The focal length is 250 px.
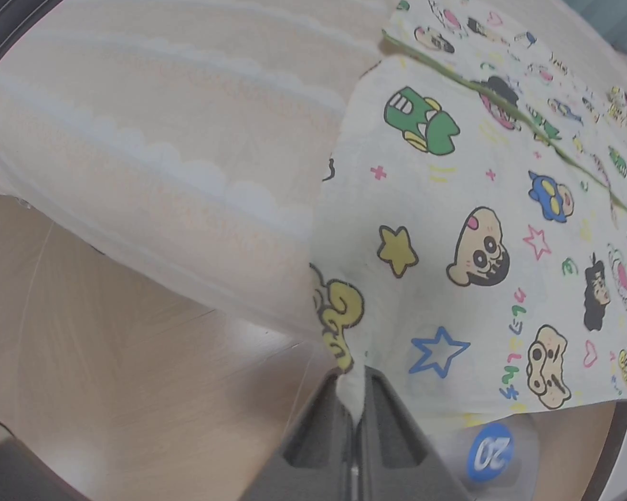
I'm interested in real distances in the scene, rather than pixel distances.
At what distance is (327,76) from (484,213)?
0.13 metres

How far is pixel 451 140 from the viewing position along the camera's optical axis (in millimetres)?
112

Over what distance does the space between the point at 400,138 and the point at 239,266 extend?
0.10 meters

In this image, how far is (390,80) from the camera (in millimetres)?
122

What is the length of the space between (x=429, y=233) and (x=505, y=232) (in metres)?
0.05

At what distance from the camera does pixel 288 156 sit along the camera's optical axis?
12.5 centimetres

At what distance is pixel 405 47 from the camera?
0.13m

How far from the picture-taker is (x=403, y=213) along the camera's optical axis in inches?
4.20

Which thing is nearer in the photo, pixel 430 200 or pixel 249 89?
pixel 430 200

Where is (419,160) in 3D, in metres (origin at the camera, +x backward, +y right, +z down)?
(-0.109, 0.050, -0.044)

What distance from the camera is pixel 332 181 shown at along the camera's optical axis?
0.12m

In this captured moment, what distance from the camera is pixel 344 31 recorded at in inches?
6.16

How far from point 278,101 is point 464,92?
0.379ft

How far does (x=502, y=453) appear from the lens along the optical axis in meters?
0.23

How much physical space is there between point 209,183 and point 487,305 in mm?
155

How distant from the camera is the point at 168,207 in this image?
12.6cm

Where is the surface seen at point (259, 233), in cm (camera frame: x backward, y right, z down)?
(-12.3, -2.7, -0.8)

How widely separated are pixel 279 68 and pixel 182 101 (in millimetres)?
64

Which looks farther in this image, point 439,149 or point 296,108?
point 296,108

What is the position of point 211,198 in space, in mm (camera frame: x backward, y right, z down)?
(-123, -53, -26)
